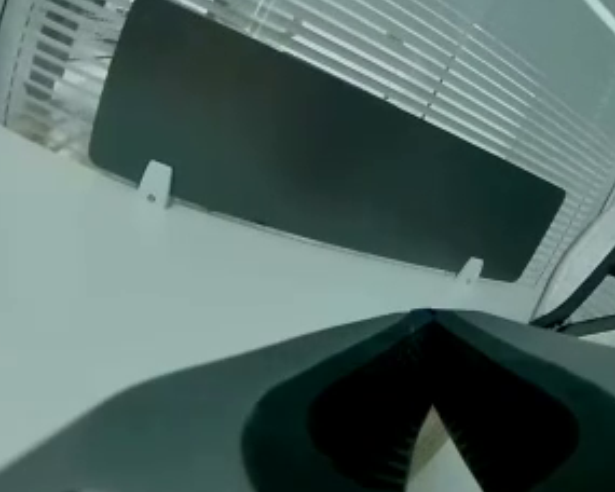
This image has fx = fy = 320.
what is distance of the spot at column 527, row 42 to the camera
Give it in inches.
roughly 15.3 inches

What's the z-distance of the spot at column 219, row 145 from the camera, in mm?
roughly 430 millimeters

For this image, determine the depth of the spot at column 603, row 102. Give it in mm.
roughly 443 millimeters

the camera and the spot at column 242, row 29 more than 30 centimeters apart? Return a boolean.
true

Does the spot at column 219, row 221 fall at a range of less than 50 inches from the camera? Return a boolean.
true

